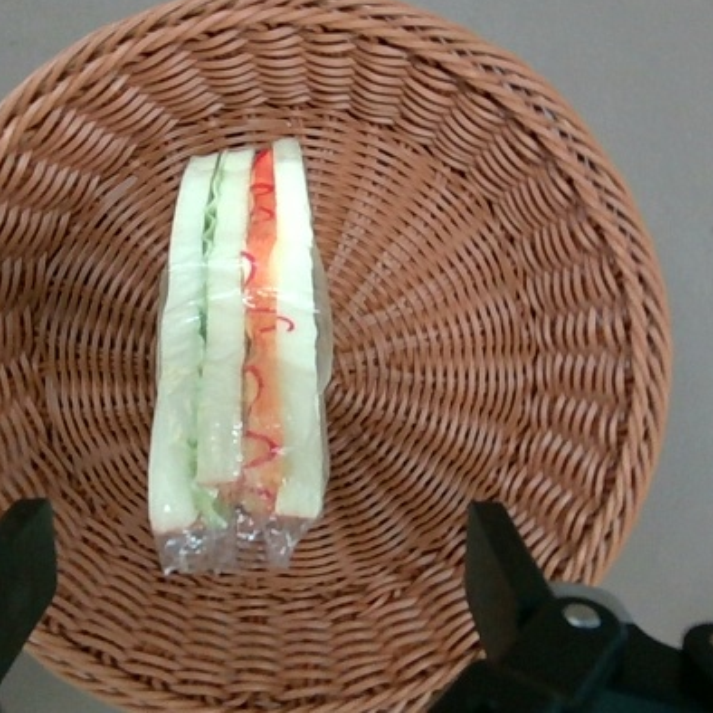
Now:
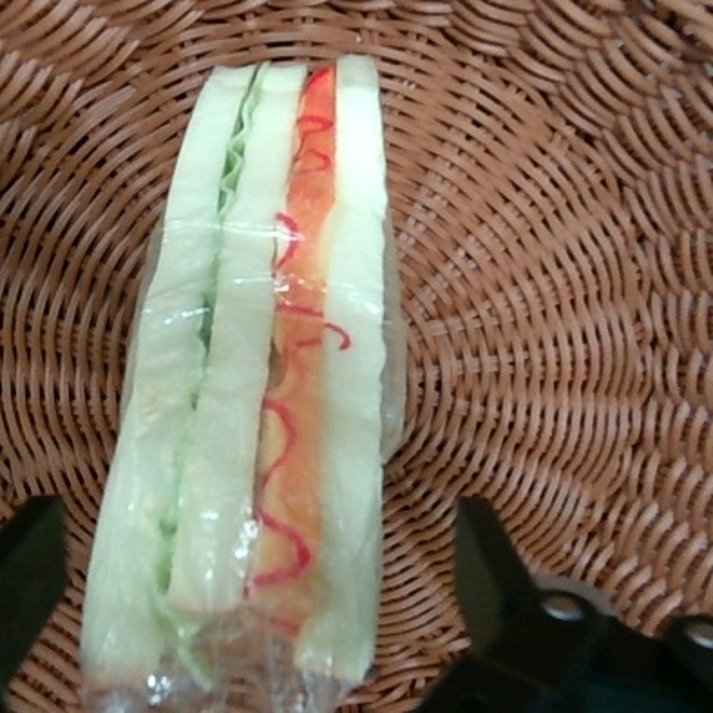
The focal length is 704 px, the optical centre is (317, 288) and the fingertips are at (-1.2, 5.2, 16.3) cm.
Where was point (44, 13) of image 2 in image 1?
[72, 137]
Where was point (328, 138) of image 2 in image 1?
[271, 198]
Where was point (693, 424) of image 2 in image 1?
[565, 368]
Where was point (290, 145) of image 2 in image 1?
[246, 205]
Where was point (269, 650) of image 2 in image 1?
[258, 505]
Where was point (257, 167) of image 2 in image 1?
[226, 223]
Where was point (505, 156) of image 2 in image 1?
[402, 193]
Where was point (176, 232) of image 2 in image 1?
[177, 271]
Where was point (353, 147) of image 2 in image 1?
[287, 202]
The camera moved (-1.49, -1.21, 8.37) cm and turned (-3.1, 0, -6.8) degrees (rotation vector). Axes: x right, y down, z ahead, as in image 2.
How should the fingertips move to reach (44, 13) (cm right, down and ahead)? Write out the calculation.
Same point in image 1: (72, 137)
Lens distortion: small
Corrected for the turn = (72, 137) rotated by (3.1, 0, 6.8) degrees = (91, 68)
Disparity in y = 68 - 13 = 55 px
Pixels from centre = 68 - 288 = -220 px
Depth = (focal length × move down - pixels from centre × move ahead) / disparity = (704 × (-1.21) - (-220) × 8.37) / 55 = (-851.84 - (-1841.4)) / 55 = 989.56 / 55 = 18.0 cm
Right of the camera = (x - centre x) × depth / focal length = (44 - 317) × 18.0 / 704 = -7.0 cm
Down from the camera = (y - centre y) × depth / focal length = (13 - 288) × 18.0 / 704 = -7.0 cm
From the fingertips = (right, down, depth) - fingertips = (-7.0, -7.0, 18.0) - (-1.2, 5.2, 16.3) = (-5.8, -12.2, 1.7) cm
Is that point where the fingertips would close? no
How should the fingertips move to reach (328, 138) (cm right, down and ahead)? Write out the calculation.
Same point in image 1: (271, 198)
Lens distortion: small
Corrected for the turn = (271, 198) rotated by (3.1, 0, 6.8) degrees = (284, 154)
Disparity in x = 284 - 328 = -44 px
Pixels from centre = 284 - 317 = -33 px
Depth = (focal length × move right - pixels from centre × move ahead) / disparity = (704 × (-1.49) - (-33) × 8.37) / (-44) = (-1048.96 - (-276.21)) / (-44) = -772.75 / (-44) = 17.6 cm
Right of the camera = (x - centre x) × depth / focal length = (328 - 317) × 17.6 / 704 = 0.3 cm
Down from the camera = (y - centre y) × depth / focal length = (138 - 288) × 17.6 / 704 = -3.8 cm
From the fingertips = (right, down, depth) - fingertips = (0.3, -3.8, 17.6) - (-1.2, 5.2, 16.3) = (1.5, -9.0, 1.3) cm
Is that point where the fingertips would close? no
